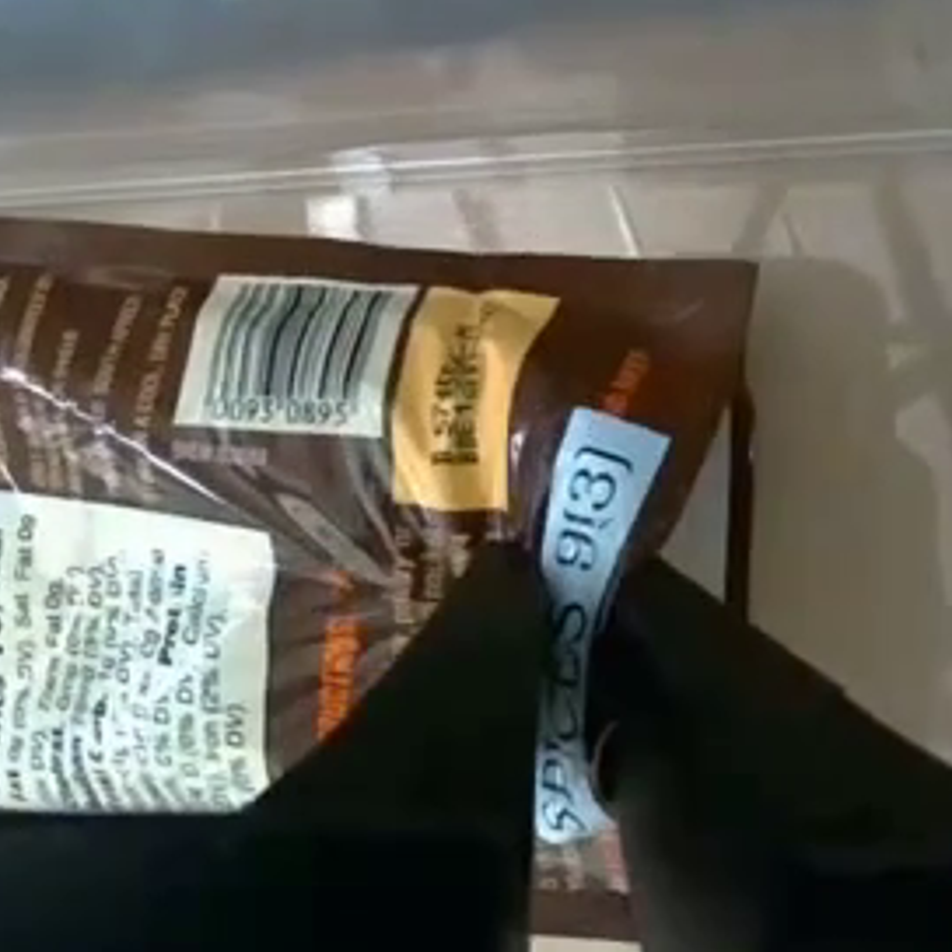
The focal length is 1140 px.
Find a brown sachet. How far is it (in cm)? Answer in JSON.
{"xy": [138, 453], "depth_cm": 12.1}
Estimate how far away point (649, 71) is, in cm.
12.0
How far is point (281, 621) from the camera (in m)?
0.117
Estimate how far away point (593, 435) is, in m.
0.103
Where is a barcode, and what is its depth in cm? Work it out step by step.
Position in the image: (295, 341)
Edge pixels: (290, 432), (300, 282)
Span in the image = sqrt((300 - 290)**2 + (432 - 282)**2) = 150 px
Physical span ~ 1.6 cm
Depth = focal length * physical span / span in the image = 1140 * 1.6 / 150 = 12.2 cm
